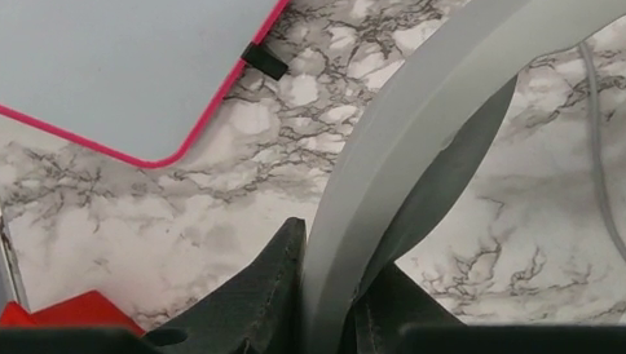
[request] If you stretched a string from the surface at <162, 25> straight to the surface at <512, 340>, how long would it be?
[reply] ~349 millimeters
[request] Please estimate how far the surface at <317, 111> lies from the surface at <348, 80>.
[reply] ~31 millimeters
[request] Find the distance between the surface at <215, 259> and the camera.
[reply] ~429 millimeters
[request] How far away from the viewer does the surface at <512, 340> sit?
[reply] ~34 millimeters
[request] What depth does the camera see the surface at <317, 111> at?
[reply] ~389 millimeters
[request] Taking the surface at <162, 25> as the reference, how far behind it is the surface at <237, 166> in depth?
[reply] ~65 millimeters
